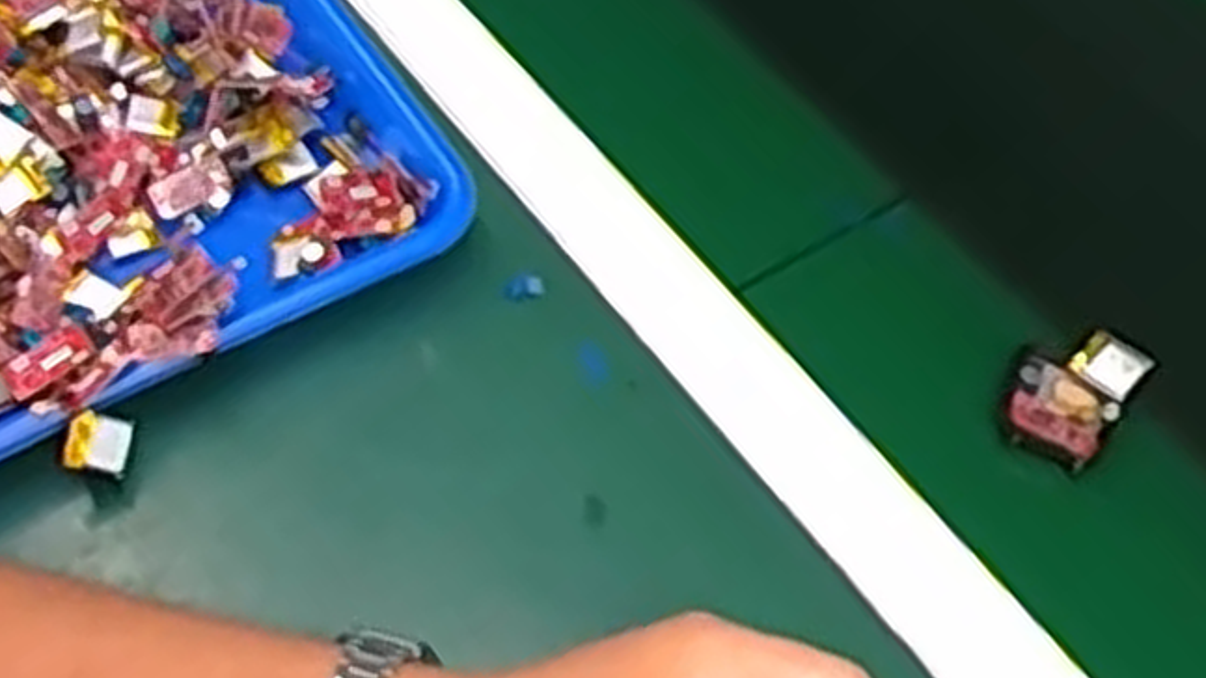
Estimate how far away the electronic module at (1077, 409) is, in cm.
53.0
